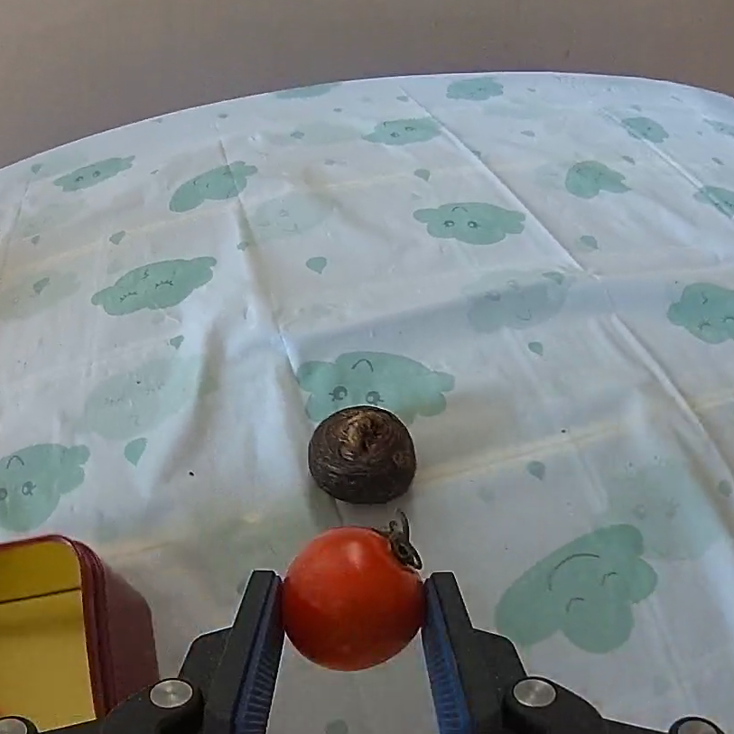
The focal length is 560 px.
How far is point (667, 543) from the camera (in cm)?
19.4
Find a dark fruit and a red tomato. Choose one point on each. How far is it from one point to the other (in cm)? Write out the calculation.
Dark fruit: pixel (359, 450), depth ≈ 19.5 cm
Red tomato: pixel (349, 600), depth ≈ 10.6 cm
Gap in the image plane ≈ 2.9 cm
Depth gap = 19.5 − 10.6 = 8.9 cm
Distance = √(gap in the image plane² + depth gap²) = √(2.9² + 8.9²) = 9.4 cm
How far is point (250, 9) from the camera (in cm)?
51.2
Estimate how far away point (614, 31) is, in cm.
60.5
